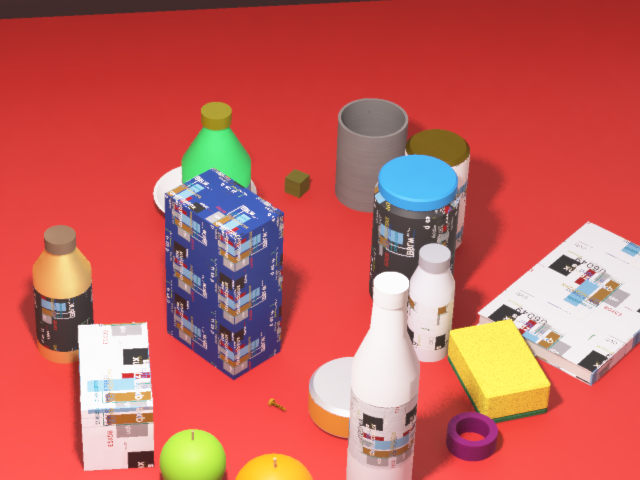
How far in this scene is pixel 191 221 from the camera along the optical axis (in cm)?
197.4

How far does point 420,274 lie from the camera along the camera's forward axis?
2020 mm

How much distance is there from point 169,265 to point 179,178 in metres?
0.252

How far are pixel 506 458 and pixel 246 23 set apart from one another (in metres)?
0.793

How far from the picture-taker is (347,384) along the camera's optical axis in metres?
1.989

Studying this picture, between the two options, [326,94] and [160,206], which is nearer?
[160,206]

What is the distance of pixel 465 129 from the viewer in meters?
2.389

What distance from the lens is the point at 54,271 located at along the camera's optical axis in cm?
199.3

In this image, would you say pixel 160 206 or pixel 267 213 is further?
pixel 160 206

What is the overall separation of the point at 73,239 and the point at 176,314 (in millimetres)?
141

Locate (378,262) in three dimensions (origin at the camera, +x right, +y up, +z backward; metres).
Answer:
(0.058, -0.022, -2.097)

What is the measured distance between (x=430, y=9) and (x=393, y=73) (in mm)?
153

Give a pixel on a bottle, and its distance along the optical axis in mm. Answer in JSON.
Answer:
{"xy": [61, 295], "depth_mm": 2001}

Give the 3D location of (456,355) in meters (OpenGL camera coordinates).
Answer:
(0.132, -0.112, -2.044)

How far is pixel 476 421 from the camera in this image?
198.4 cm

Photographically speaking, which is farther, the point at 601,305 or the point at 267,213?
the point at 601,305

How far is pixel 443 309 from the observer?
6.671ft

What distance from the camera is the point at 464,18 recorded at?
2.576 meters
